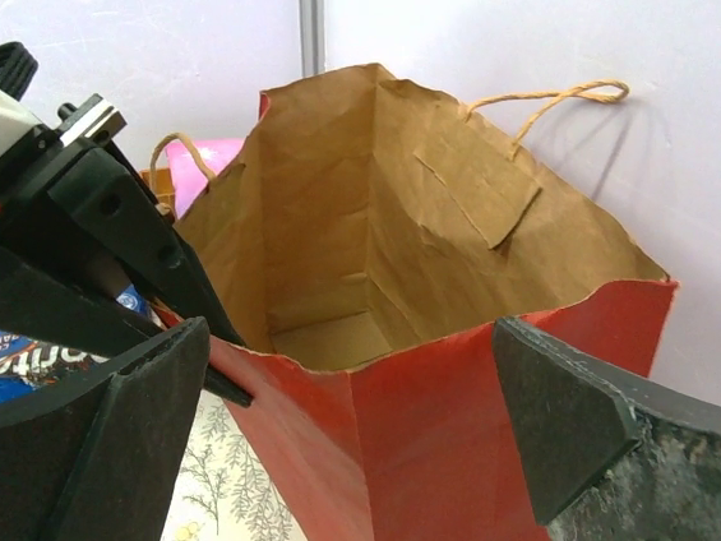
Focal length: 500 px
Question: What's the camera's distance to the point at (720, 237) in cm?
Answer: 26.0 centimeters

Question: Distance from the point at (586, 17) to the point at (380, 471) in cm?
Answer: 29.4 centimeters

Question: Distance of the point at (615, 276) relative to the point at (426, 179) in cm?
Answer: 16.0 centimeters

Question: Nearer to camera: the point at (380, 471), or the point at (586, 17)?
Answer: The point at (380, 471)

